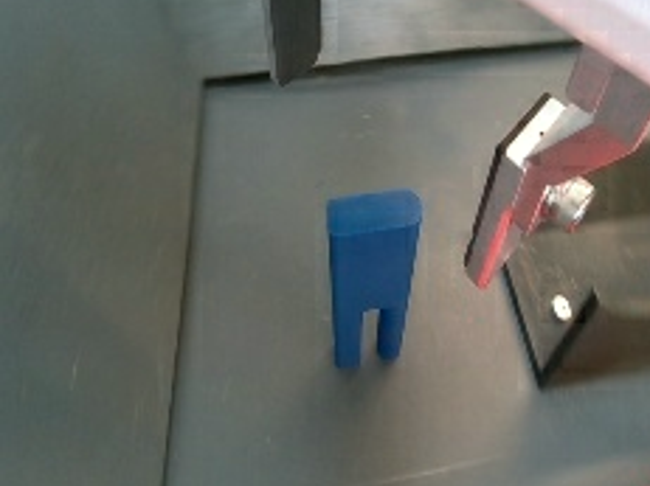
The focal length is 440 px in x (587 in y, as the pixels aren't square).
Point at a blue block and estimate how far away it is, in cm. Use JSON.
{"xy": [372, 237], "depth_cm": 18.1}
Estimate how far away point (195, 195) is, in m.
0.317
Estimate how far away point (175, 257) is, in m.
0.278
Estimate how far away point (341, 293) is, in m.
0.204
